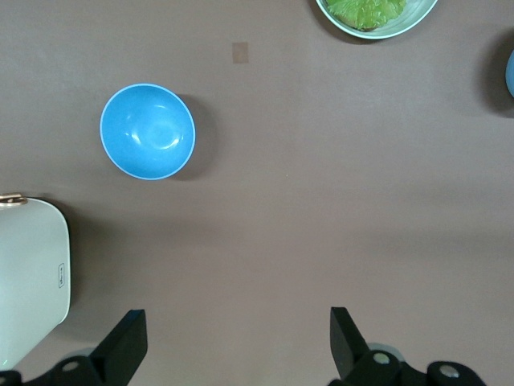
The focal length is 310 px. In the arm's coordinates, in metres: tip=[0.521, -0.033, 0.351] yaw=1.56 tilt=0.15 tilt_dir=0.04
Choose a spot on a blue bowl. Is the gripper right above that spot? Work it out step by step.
Blue bowl: at (147, 125)
Where the gripper would land: (250, 182)
Error right in the picture: about -0.159 m
Error up in the picture: about 0.096 m
Picture right, in the arm's axes = (cos(yaw), sin(yaw)) = (cos(1.56), sin(1.56)) = (0.011, 1.000)
Picture up, in the arm's axes = (-sin(yaw), cos(yaw)) = (-1.000, 0.011)
Move = error right * picture right + error up * picture up = -0.159 * (0.011, 1.000) + 0.096 * (-1.000, 0.011) = (-0.098, -0.158) m
Goal = tip + move = (0.521, -0.033) + (-0.098, -0.158) = (0.423, -0.191) m
Distance to move = sqrt((-0.098)^2 + (-0.158)^2) = 0.186 m
Lined up (within 0.02 m)? 0.186 >= 0.02, so no
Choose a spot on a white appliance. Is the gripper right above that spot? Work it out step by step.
White appliance: at (34, 237)
Where the gripper would land: (250, 182)
Error right in the picture: about -0.309 m
Error up in the picture: about -0.055 m
Picture right, in the arm's axes = (cos(yaw), sin(yaw)) = (cos(1.56), sin(1.56)) = (0.011, 1.000)
Picture up, in the arm's axes = (-sin(yaw), cos(yaw)) = (-1.000, 0.011)
Move = error right * picture right + error up * picture up = -0.309 * (0.011, 1.000) + (-0.055) * (-1.000, 0.011) = (0.052, -0.310) m
Goal = tip + move = (0.521, -0.033) + (0.052, -0.310) = (0.573, -0.343) m
Distance to move = sqrt(0.052^2 + (-0.310)^2) = 0.314 m
Lined up (within 0.02 m)? 0.314 >= 0.02, so no
